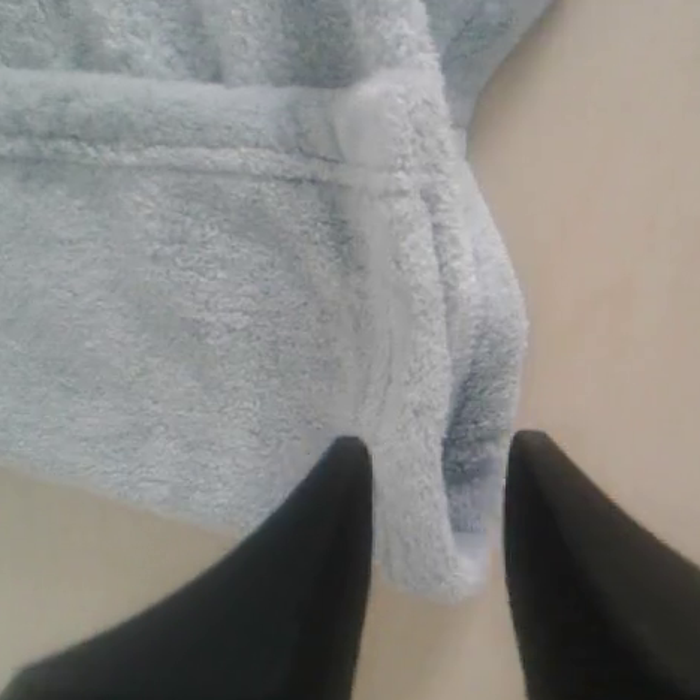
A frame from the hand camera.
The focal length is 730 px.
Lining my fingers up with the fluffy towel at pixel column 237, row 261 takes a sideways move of 5.3 cm to the left.
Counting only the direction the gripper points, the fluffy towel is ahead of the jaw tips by 8.3 cm.
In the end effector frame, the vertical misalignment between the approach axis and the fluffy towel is 2.1 cm up.
